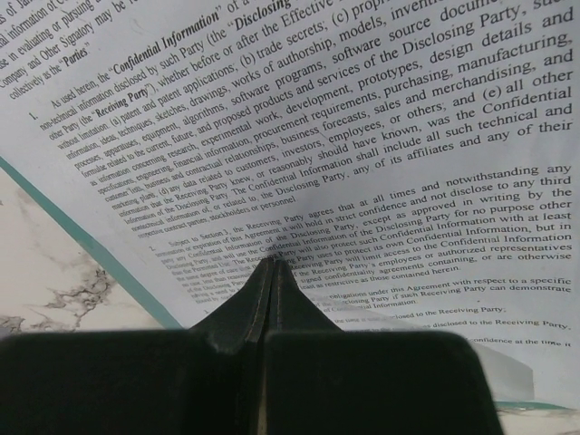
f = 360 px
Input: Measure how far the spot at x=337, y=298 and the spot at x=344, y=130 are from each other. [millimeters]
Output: ~80 mm
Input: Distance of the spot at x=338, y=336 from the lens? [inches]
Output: ~1.3 in
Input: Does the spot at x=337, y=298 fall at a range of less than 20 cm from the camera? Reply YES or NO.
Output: YES
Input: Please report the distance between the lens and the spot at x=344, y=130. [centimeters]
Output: ~10.7 cm
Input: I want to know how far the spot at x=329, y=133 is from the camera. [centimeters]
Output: ~10.8 cm
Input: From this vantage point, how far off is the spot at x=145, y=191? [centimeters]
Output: ~14.1 cm
